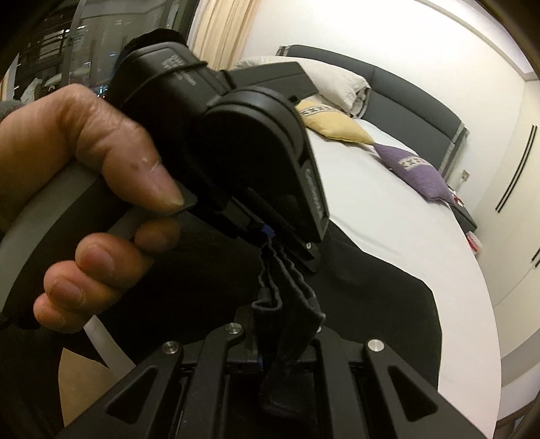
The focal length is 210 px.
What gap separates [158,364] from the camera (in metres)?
0.059

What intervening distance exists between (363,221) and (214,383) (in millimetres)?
430

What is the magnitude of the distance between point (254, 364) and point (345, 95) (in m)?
1.845

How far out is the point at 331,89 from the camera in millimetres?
1335

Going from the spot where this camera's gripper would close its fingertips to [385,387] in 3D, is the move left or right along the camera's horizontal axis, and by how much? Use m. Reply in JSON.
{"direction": "right", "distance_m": 0.039}

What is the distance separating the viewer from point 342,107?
4.641 ft

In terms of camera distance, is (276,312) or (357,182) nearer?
(276,312)

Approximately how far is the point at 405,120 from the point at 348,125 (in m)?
1.259

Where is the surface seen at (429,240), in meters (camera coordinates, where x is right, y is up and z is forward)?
(0.466, -0.024, 0.468)

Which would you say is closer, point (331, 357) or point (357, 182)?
point (331, 357)

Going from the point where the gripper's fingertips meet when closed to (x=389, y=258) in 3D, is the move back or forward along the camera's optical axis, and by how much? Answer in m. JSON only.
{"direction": "forward", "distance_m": 0.213}

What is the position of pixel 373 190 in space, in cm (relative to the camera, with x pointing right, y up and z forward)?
(33.2, 13.3, 58.7)

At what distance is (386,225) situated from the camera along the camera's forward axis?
1.442 ft

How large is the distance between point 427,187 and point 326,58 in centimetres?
194.4

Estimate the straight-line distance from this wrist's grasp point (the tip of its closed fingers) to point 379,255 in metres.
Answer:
0.292

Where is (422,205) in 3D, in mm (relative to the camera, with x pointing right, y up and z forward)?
(650, 115, 696)

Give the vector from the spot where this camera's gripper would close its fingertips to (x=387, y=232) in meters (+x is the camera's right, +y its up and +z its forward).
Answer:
(0.266, 0.036, 0.283)

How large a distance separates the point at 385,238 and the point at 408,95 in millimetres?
2071

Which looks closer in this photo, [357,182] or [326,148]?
[357,182]

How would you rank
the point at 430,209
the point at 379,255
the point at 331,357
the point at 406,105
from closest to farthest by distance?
the point at 331,357 → the point at 379,255 → the point at 430,209 → the point at 406,105

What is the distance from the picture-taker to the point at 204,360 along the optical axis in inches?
2.52

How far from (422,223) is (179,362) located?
72.6cm

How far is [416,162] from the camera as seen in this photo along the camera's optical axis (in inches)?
32.05

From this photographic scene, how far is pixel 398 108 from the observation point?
1.519 meters

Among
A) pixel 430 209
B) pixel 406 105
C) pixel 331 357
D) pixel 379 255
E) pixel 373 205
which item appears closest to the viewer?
pixel 331 357

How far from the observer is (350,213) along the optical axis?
41.8 centimetres

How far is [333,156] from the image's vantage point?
2.346 ft
